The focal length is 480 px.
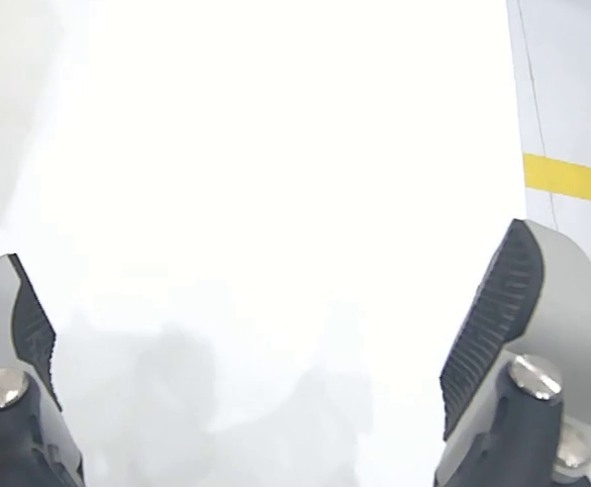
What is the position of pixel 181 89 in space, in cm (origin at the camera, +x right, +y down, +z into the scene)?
(-6.3, -8.0, 25.4)

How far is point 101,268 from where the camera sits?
0.692ft

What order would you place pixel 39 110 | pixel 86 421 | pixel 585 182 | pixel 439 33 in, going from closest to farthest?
pixel 86 421 < pixel 39 110 < pixel 439 33 < pixel 585 182

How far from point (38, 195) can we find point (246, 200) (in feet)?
0.32

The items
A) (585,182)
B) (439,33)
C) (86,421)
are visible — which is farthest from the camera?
(585,182)

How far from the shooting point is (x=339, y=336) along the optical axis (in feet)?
0.71

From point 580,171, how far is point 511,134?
975mm

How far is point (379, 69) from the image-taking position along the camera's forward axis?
28.3 cm

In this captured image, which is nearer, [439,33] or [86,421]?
[86,421]

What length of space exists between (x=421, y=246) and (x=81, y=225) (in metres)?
0.16

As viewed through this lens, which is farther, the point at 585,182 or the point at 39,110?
the point at 585,182

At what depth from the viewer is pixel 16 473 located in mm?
69

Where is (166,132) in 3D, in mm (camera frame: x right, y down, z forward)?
(-68, -54, 242)

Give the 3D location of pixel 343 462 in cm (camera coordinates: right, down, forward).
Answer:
(1.8, 9.0, 19.8)

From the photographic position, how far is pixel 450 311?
0.23 m

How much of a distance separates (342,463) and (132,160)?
16.6cm

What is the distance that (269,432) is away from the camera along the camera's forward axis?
0.648ft

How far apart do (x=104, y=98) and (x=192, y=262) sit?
0.340 ft

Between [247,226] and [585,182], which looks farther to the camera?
[585,182]

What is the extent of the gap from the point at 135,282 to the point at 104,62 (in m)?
0.13

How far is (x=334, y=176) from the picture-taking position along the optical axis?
0.816 ft

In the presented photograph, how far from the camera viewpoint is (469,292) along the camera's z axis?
23.6cm

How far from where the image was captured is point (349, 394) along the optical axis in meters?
0.21
